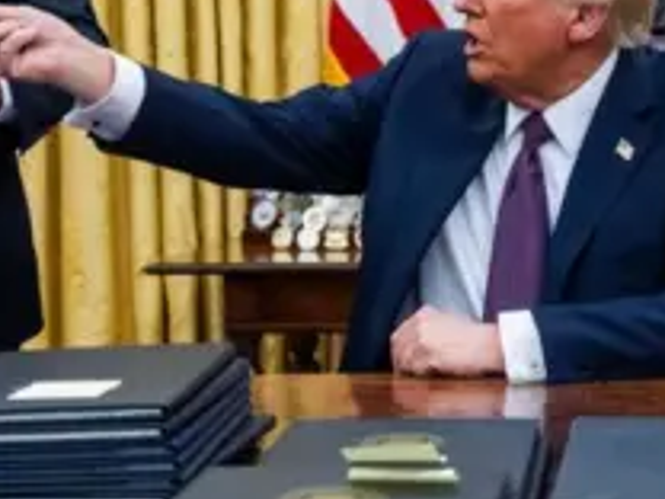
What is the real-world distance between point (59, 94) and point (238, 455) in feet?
2.86

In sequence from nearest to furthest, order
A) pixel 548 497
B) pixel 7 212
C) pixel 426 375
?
pixel 548 497, pixel 426 375, pixel 7 212

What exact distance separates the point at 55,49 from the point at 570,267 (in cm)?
59

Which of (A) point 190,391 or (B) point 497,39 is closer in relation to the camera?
(A) point 190,391

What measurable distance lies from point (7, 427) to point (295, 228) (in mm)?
2399

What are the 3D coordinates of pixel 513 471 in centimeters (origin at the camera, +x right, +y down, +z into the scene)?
(12, 15, 145)

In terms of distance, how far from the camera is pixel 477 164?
239cm

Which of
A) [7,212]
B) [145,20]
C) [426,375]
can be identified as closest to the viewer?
[426,375]

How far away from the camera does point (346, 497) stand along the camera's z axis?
133 centimetres

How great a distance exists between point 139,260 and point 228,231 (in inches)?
6.9

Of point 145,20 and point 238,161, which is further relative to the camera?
point 145,20

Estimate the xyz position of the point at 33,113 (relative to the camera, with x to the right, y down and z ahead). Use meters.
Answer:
(-0.33, -0.15, 2.42)

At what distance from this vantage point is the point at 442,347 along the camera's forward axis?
6.96 feet

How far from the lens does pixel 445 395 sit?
1990 mm

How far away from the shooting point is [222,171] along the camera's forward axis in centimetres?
248

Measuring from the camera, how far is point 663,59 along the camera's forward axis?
98.0 inches

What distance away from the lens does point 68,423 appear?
1.44 m

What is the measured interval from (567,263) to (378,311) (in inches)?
8.5

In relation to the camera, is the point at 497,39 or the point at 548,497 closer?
the point at 548,497

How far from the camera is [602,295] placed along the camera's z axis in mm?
2326

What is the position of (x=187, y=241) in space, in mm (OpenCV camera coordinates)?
(-269, -15, 4020)

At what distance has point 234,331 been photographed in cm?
367

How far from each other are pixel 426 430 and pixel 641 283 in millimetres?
738
